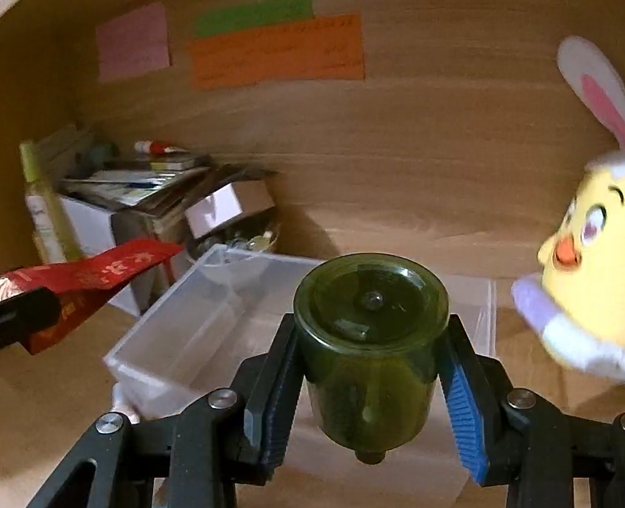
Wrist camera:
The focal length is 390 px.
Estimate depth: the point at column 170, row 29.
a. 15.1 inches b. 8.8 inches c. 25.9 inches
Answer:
a. 15.1 inches
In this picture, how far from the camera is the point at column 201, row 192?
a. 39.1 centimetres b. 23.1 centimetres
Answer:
a. 39.1 centimetres
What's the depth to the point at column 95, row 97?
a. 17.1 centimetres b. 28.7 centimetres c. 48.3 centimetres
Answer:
c. 48.3 centimetres
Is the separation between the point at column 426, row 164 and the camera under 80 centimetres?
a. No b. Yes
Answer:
b. Yes
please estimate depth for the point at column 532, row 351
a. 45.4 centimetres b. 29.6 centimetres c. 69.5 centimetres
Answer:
b. 29.6 centimetres
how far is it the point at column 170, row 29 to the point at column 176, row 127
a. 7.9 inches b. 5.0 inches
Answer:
b. 5.0 inches
